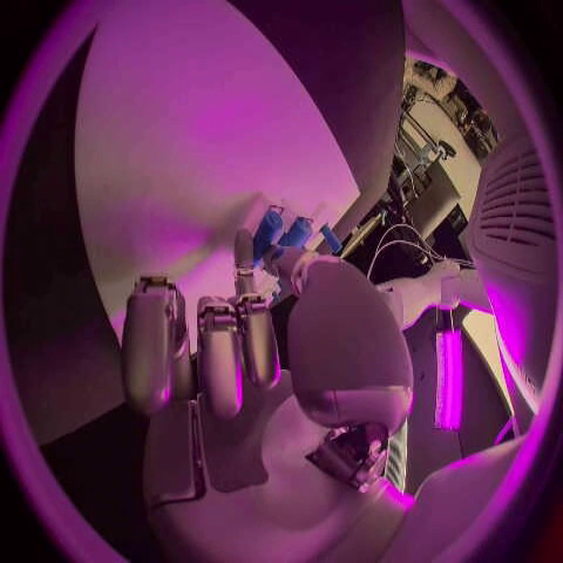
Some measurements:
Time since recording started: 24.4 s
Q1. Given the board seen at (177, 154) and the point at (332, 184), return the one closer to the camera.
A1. The board seen at (177, 154).

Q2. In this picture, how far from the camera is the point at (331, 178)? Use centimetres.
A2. Approximately 17.2 cm.

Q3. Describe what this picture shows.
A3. A round, purple-tinted wide-angle view shows a robot hand in front of a large pale panel with small blue objects near it, and a cluttered room off to the right.

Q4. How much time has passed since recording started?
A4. 24.4 s

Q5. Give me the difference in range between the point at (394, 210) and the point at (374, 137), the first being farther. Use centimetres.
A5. Approximately 44.5 cm.

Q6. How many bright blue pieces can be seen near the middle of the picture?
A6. There are three bright blue pieces.

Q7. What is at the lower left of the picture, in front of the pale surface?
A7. Robot hand with metallic fingers

